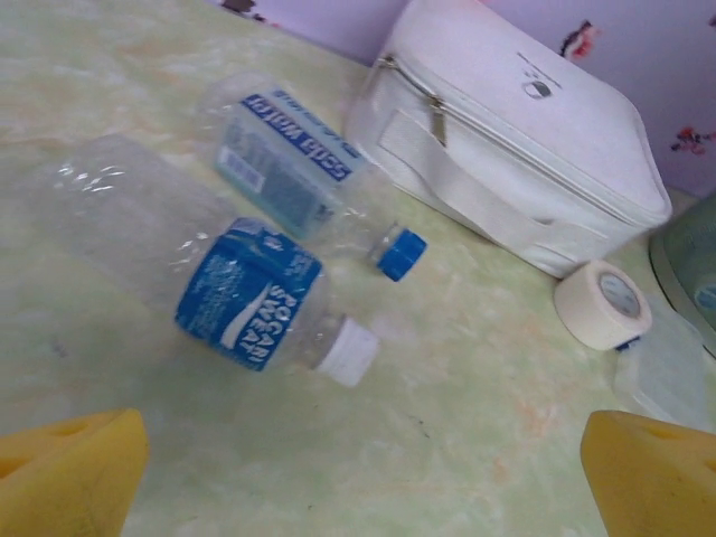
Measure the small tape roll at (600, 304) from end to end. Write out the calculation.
Actual size ≈ 6.5 cm
Edge pixels: (576, 271), (626, 341)
Apparent size = sqrt((626 - 576)^2 + (341 - 271)^2) = 86 px
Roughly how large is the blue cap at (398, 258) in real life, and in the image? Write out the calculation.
Actual size ≈ 3.2 cm
Edge pixels: (386, 275), (418, 235)
Apparent size = sqrt((418 - 386)^2 + (275 - 235)^2) = 51 px
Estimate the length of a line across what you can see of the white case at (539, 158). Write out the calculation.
Actual size ≈ 23.3 cm
Edge pixels: (380, 56), (647, 228)
Apparent size = sqrt((647 - 380)^2 + (228 - 56)^2) = 318 px
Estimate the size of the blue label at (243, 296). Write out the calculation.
Actual size ≈ 5.9 cm
Edge pixels: (214, 347), (281, 234)
Apparent size = sqrt((281 - 214)^2 + (347 - 234)^2) = 131 px
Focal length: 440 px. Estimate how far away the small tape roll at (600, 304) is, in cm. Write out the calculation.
Depth = focal length * actual size / apparent size = 440 * 6.5 / 86 = 33.3 cm
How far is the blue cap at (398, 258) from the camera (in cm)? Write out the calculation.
Depth = focal length * actual size / apparent size = 440 * 3.2 / 51 = 27.6 cm
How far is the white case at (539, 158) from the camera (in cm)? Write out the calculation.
Depth = focal length * actual size / apparent size = 440 * 23.3 / 318 = 32.2 cm
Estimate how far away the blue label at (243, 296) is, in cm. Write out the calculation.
Depth = focal length * actual size / apparent size = 440 * 5.9 / 131 = 19.8 cm
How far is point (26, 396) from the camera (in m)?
0.182
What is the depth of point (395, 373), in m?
0.264
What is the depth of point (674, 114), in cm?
57.8
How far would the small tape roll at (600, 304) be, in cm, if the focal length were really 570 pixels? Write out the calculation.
Depth = focal length * actual size / apparent size = 570 * 6.5 / 86 = 43.1 cm
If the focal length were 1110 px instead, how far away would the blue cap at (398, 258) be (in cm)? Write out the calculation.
Depth = focal length * actual size / apparent size = 1110 * 3.2 / 51 = 69.6 cm
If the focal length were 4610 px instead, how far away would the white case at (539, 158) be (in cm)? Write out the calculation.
Depth = focal length * actual size / apparent size = 4610 * 23.3 / 318 = 337.8 cm
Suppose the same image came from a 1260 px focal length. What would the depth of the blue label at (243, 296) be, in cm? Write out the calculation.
Depth = focal length * actual size / apparent size = 1260 * 5.9 / 131 = 56.7 cm
